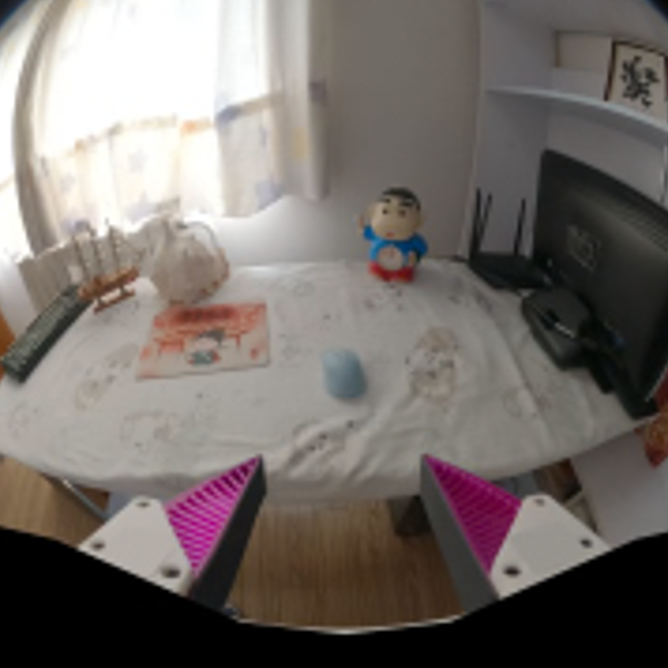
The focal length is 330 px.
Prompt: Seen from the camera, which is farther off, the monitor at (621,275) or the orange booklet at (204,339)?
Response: the orange booklet

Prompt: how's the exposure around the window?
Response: Overexposed, nearly washed out

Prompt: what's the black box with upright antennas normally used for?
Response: It's a router, used to provide a Wi-Fi network.

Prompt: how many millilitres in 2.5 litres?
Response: 2500 ml

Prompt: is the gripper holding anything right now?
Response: No, the jaws are open and empty.

